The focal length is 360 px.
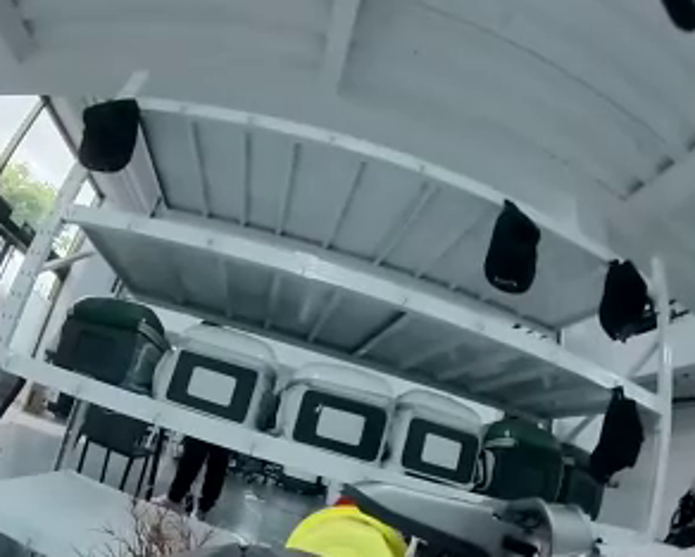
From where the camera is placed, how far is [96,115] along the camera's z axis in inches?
31.31

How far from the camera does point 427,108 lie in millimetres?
1996

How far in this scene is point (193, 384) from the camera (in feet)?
2.682

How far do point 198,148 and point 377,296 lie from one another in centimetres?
78.5

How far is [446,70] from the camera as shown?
1.837 m

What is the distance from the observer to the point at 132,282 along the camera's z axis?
3.973ft

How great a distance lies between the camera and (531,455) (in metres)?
0.966

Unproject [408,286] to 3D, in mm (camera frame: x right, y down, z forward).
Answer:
(262, 33, 1626)

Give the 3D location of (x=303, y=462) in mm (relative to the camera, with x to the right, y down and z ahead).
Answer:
(-75, 372, 667)

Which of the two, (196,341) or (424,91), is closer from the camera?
(196,341)

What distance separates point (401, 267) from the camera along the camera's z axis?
160.1 centimetres

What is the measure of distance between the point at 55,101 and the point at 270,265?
18.172ft

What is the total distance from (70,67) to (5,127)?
315.5 centimetres

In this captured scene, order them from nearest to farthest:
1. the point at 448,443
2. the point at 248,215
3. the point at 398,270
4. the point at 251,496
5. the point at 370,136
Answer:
the point at 448,443
the point at 248,215
the point at 398,270
the point at 370,136
the point at 251,496

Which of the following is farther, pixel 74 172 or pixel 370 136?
pixel 370 136

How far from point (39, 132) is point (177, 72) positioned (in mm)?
4109

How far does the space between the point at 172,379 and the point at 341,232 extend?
890mm

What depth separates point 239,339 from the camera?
905 mm

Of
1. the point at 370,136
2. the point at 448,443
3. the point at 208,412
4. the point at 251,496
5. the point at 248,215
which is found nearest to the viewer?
the point at 208,412

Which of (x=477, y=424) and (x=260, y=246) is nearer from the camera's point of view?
(x=260, y=246)

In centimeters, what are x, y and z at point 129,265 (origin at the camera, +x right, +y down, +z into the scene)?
(-70.9, -7.5, 106.5)

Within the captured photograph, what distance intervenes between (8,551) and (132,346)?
1.101 meters

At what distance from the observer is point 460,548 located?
0.152 meters
